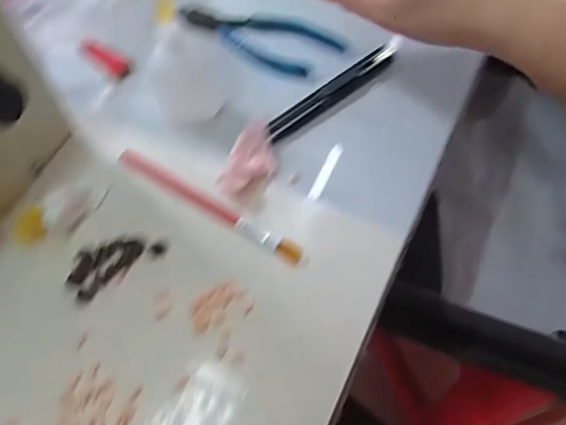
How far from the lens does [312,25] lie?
41.7cm

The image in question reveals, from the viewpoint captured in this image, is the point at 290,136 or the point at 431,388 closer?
the point at 290,136

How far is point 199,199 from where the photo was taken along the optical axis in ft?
1.137

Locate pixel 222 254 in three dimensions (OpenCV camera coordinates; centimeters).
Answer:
(-3.8, 2.6, 32.7)

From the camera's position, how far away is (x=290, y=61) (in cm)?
39.9

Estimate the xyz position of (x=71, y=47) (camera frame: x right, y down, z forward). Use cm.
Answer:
(-16.8, -13.1, 41.5)

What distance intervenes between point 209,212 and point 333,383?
0.132m

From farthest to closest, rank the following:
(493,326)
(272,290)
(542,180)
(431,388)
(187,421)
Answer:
(431,388)
(542,180)
(493,326)
(272,290)
(187,421)

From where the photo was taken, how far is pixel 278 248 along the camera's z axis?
0.325 meters

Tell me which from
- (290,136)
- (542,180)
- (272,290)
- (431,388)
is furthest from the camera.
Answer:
(431,388)

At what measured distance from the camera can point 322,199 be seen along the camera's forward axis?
1.133 feet

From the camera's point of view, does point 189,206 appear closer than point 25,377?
No

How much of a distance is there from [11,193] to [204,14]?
20.8cm

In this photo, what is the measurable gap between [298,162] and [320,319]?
0.111 m

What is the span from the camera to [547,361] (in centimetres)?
50.9

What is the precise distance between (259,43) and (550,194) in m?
0.440

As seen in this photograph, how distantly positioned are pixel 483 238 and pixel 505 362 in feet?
0.523

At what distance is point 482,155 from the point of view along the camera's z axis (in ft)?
2.160

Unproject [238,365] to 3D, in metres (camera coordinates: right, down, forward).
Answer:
(-0.025, 0.087, 0.297)

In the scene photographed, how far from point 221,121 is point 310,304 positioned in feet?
0.489

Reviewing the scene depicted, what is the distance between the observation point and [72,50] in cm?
41.4

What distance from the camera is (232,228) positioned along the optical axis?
334mm
